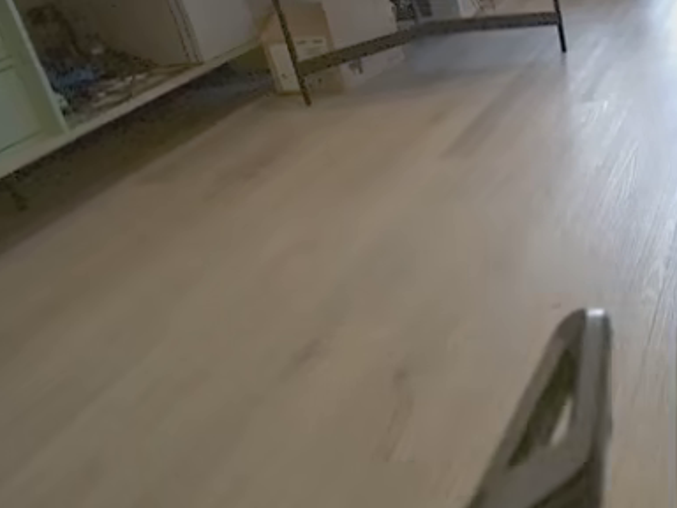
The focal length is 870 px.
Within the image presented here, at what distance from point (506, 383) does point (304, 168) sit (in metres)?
1.022

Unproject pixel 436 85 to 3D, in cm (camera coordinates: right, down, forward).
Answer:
(24.7, -44.3, 234.9)

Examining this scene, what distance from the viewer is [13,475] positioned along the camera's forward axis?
120.0 cm

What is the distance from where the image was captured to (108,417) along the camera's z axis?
4.115 feet

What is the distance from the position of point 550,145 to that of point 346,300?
0.584 m

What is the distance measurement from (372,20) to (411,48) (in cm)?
29.8

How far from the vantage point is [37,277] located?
1803mm

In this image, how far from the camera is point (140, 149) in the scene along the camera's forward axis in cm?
248.1

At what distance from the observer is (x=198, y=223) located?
72.63 inches

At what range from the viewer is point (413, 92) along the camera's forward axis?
2.335m

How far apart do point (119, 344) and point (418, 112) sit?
3.145 feet

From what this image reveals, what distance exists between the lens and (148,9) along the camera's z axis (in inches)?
92.64

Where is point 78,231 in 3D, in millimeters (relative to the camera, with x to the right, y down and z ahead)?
(-482, -49, 1973)

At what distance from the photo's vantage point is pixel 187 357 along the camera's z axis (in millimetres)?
1347

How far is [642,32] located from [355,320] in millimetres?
1493

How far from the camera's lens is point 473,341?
114.3cm

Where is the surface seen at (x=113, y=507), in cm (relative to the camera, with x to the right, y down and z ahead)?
(-22.3, 26.6, 107.4)
